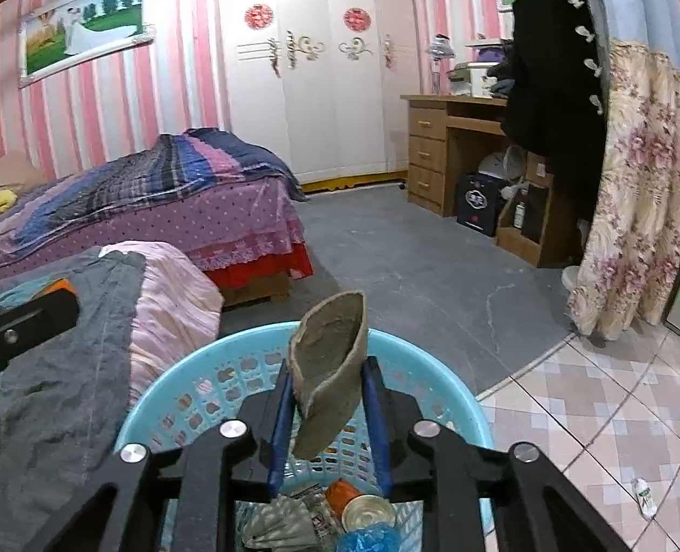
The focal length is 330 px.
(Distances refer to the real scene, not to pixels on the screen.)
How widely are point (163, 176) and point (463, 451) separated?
43.44 inches

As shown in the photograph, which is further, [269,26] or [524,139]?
[269,26]

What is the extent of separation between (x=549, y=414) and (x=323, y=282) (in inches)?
36.72

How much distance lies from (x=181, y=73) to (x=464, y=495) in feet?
9.783

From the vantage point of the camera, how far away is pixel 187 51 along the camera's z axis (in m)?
2.055

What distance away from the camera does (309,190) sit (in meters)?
2.415

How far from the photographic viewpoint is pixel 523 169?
4.718 feet

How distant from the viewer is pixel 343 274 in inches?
53.65

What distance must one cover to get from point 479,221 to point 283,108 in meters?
1.479

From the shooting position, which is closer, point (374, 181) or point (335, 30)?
point (335, 30)

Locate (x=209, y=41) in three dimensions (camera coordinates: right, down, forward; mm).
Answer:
(-1043, -1933, 2094)

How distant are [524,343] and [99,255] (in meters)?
1.103

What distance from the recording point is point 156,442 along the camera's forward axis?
0.194m

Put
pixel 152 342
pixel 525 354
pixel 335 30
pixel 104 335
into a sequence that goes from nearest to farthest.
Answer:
pixel 104 335 → pixel 152 342 → pixel 525 354 → pixel 335 30

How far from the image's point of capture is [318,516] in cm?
29.6

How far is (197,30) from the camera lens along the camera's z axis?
6.552 ft

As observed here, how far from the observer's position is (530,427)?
2.145ft

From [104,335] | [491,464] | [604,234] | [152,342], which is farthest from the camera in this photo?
[604,234]

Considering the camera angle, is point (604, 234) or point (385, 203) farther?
point (385, 203)

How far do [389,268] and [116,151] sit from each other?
241.5 cm

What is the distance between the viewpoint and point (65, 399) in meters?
0.195

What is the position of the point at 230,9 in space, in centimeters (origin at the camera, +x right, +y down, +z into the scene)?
(-70.3, -178.9, 161.3)

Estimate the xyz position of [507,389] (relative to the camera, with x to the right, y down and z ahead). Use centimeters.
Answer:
(44.5, 29.8, 77.1)
